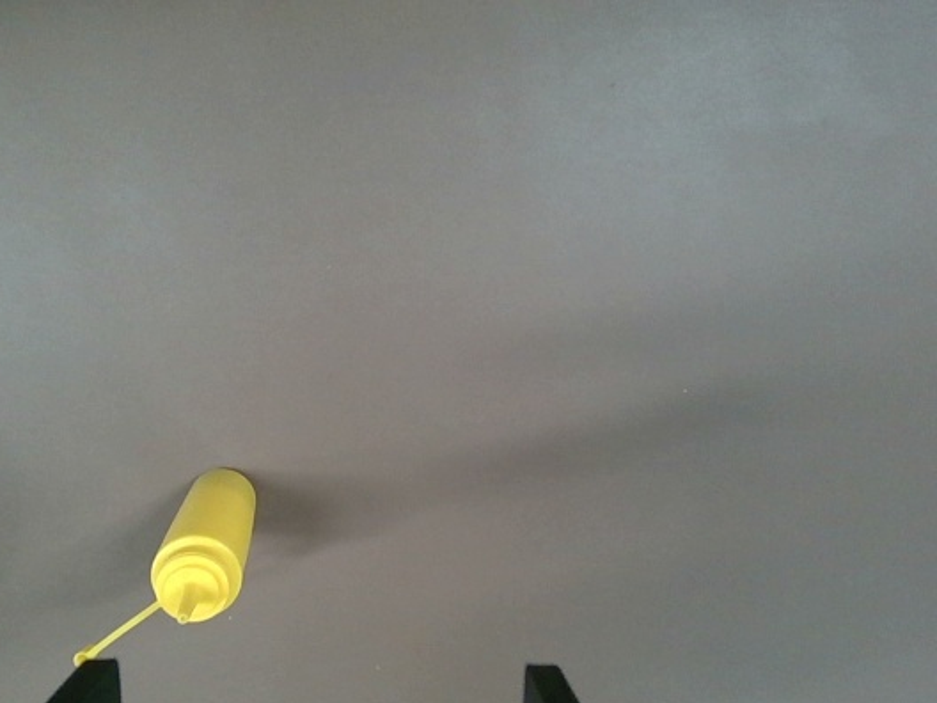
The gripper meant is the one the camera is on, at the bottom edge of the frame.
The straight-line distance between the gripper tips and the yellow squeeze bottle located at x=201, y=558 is 20.6 cm.
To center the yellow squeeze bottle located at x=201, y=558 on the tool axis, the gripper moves 7.6 cm to the left and 2.9 cm down.
